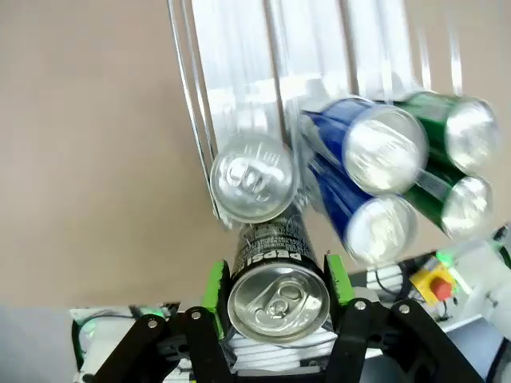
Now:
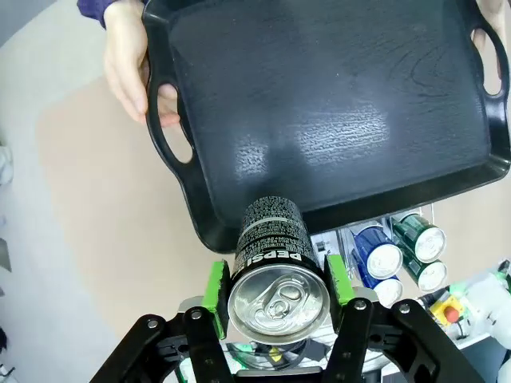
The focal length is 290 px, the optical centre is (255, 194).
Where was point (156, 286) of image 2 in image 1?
[15, 214]
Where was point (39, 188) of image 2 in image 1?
out of view
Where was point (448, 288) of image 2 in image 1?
[435, 253]
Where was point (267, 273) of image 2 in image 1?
moved
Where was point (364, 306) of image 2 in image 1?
on the gripper
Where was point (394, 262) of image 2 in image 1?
[406, 158]
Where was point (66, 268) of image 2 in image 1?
out of view
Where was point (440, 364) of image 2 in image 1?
on the gripper
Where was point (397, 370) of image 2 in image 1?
hidden
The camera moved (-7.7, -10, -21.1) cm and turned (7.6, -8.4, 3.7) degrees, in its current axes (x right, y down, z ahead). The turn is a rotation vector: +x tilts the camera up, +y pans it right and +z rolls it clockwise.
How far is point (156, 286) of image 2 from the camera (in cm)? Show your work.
In image 1: (15, 214)
Lens distortion: too large to triangulate
Depth ≈ 55.0 cm
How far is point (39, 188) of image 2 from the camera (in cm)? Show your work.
In image 1: out of view, so can't triangulate
Depth ≈ 145.4 cm
